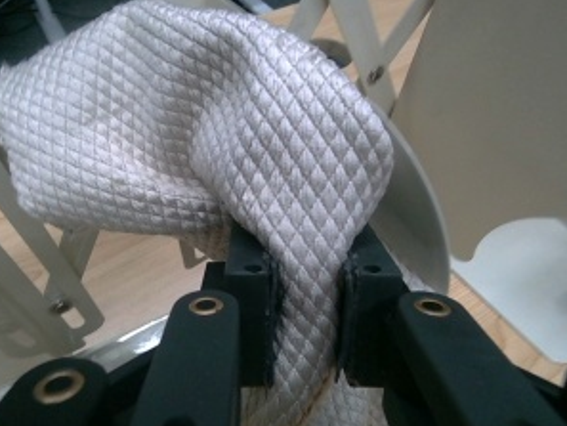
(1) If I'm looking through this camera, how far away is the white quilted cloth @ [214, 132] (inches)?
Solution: Approximately 3.4 in
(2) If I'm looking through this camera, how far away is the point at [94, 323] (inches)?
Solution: Approximately 7.5 in
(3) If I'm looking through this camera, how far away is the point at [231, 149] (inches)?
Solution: Approximately 3.3 in
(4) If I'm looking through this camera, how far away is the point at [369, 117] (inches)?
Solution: Approximately 3.2 in
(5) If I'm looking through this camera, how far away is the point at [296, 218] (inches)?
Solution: Approximately 3.3 in
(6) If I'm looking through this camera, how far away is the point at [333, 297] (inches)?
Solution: Approximately 3.3 in
